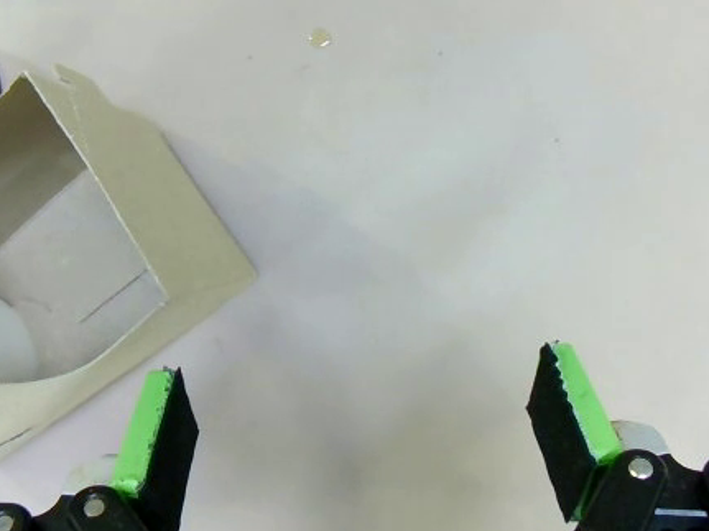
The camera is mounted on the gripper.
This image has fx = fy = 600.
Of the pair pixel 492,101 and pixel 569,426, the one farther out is pixel 492,101.
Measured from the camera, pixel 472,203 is 23.6 cm away.
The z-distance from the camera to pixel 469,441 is 23.9 cm.
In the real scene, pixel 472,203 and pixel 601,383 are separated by 9.3 cm, point to point.
